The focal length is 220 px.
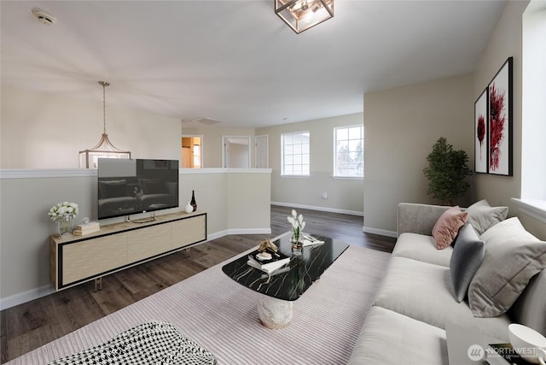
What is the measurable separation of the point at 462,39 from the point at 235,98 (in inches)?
133

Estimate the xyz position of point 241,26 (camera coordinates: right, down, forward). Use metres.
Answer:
(-0.31, -1.49, 2.07)

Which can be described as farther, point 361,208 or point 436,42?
point 361,208

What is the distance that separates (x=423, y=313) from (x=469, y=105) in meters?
3.34

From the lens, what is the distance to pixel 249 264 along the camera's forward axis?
5.78ft

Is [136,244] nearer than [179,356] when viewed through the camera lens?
No

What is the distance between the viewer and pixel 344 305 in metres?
1.89

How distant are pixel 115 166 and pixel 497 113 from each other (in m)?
3.88

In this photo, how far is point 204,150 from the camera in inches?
280

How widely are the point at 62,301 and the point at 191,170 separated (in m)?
1.98

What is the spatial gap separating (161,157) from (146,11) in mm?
4032

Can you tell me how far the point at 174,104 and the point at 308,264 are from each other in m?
4.26

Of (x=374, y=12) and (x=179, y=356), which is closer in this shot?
(x=179, y=356)

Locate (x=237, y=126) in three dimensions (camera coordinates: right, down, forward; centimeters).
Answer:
(-117, -183, 713)

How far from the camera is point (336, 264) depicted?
2.66 meters

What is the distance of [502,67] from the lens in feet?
6.19

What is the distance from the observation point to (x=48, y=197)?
210 centimetres

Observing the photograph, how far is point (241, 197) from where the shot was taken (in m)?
3.91

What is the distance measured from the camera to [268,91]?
388cm

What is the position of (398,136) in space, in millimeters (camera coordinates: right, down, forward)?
(2149, -787, 3701)

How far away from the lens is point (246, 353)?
141 centimetres

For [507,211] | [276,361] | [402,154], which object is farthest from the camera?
[402,154]

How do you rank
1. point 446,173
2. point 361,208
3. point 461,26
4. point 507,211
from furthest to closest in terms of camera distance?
point 361,208 → point 446,173 → point 461,26 → point 507,211
